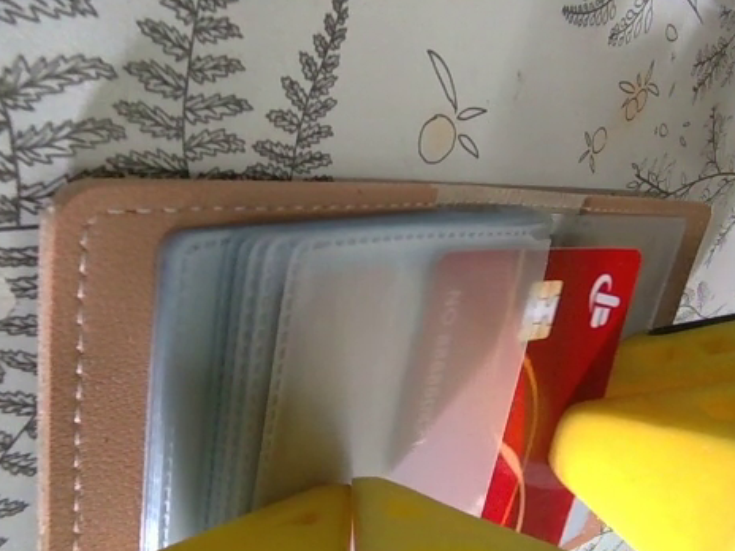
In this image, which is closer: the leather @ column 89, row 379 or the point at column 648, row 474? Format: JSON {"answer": "leather @ column 89, row 379"}
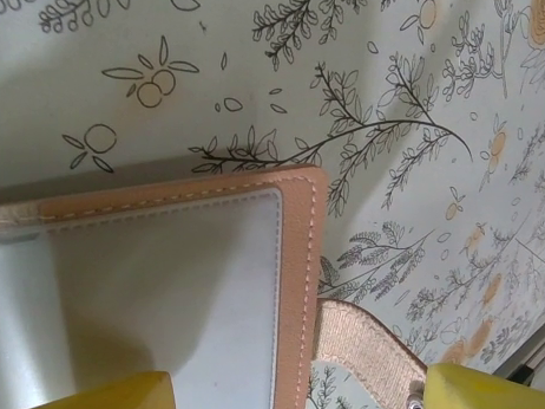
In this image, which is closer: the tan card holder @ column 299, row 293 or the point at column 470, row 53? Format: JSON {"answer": "tan card holder @ column 299, row 293"}
